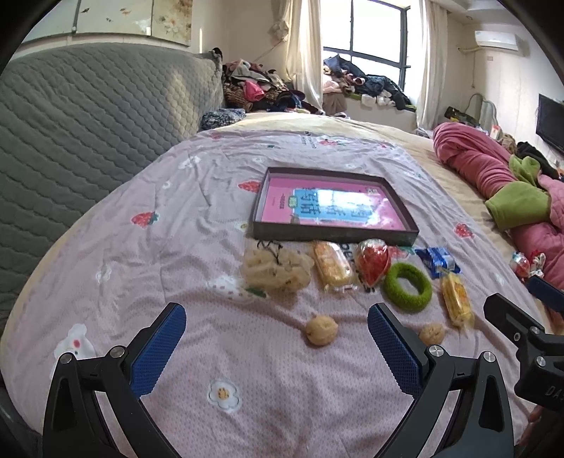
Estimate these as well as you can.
1. Can you estimate how far the red wrapped ball @ (372, 262) is from the beige scrunchie @ (277, 270)? Give it in centimeters. Round it. Leave out the unit.
13
2. Which of the spot at pixel (305, 77) or the blue packet @ (437, 259) is the shorter distance from the camera?
blue packet @ (437, 259)
3. The blue packet @ (437, 259) and the yellow snack pack @ (331, 270): distance? Give it in centimeters. Round it. Leave out the unit.
20
4. What's the depth of the beige scrunchie @ (277, 270) in this frame? Give it in centimeters. Round it. Leave out the unit.
23
5. At what distance from the camera does the yellow snack pack @ (331, 270) appear? Give it in centimeters. Round it. Leave out the unit.
28
6. Which is closer to the camera if you compare the spot at pixel (342, 239) and the red wrapped ball @ (372, 262)?
red wrapped ball @ (372, 262)
